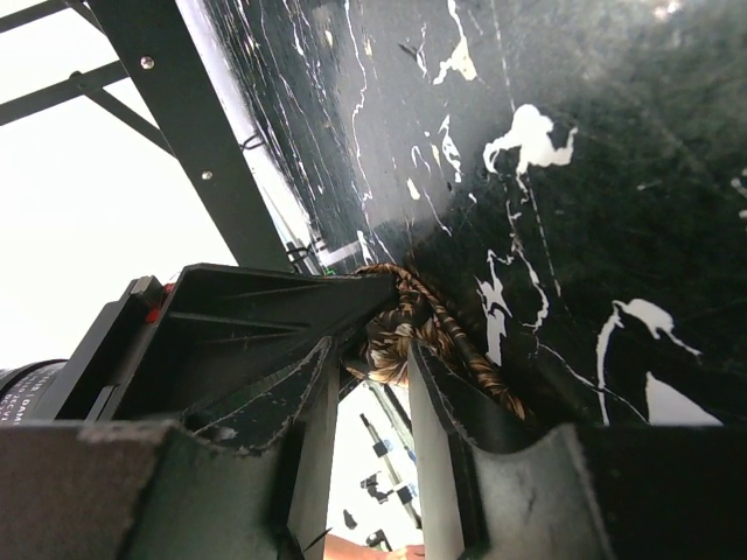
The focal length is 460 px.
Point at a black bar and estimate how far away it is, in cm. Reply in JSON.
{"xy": [159, 57], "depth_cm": 31.9}
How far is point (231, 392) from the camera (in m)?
0.139
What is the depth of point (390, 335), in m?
0.155
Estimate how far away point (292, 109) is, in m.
0.219
